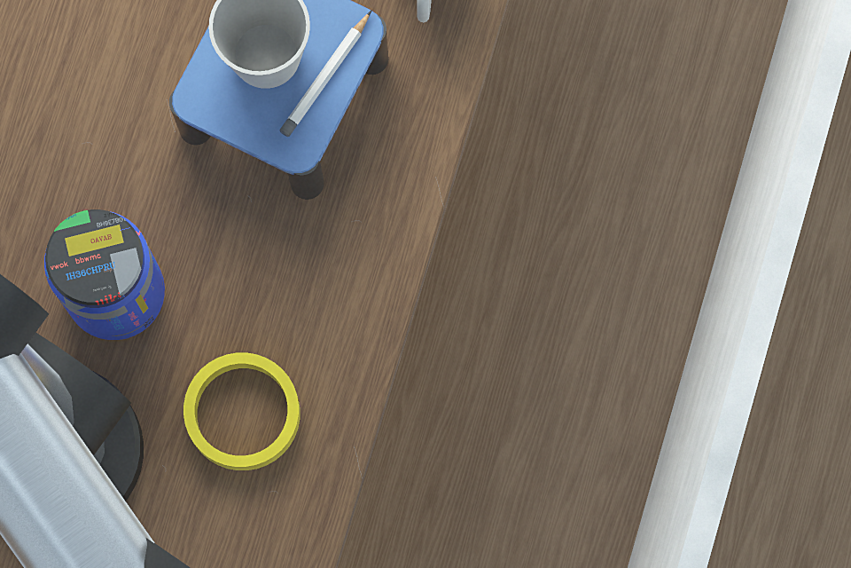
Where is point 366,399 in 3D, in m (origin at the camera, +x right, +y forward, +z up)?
(-0.049, 2.312, -0.095)

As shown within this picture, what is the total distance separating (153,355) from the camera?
2.320 metres

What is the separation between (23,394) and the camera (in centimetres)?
184.6

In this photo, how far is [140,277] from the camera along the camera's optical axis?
219.5cm

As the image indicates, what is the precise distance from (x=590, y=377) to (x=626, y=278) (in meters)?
0.114

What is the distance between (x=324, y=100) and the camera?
7.440ft

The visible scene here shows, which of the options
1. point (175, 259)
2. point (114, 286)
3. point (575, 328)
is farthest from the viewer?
point (575, 328)

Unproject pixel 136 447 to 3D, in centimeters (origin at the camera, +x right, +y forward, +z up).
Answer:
(-23.3, 227.2, -13.2)

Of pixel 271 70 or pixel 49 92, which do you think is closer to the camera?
pixel 271 70

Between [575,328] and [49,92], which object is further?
[575,328]

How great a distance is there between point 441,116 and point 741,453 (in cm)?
75.5

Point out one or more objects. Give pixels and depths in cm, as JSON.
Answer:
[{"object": "pencil", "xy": [324, 77], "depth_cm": 226.2}, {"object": "jar", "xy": [105, 274], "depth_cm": 218.4}]

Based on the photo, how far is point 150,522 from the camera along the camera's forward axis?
2.294m

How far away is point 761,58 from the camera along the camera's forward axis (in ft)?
9.990

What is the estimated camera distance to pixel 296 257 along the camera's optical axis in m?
2.335

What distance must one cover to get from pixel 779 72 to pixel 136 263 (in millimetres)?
810

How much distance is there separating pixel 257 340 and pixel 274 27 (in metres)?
0.259

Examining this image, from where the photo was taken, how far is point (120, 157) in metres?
2.353
